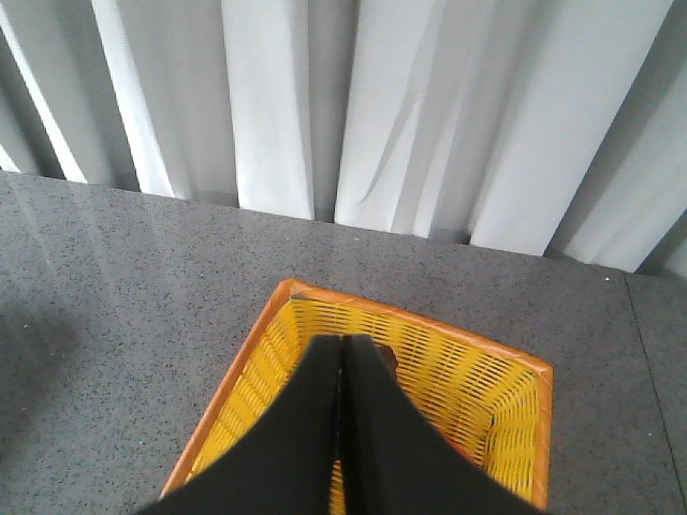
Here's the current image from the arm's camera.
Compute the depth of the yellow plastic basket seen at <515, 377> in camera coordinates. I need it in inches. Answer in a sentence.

Looking through the camera, the yellow plastic basket seen at <515, 377> is about 20.5 inches away.

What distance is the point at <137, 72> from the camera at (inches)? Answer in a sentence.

The depth of the point at <137, 72> is 21.9 inches.

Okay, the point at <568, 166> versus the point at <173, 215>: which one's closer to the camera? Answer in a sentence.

Of the point at <173, 215> and the point at <568, 166>, the one nearer the lens is the point at <568, 166>.

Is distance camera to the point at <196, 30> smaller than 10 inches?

No.

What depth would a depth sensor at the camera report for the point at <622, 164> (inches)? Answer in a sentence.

The range from the camera to the point at <622, 164> is 23.0 inches.

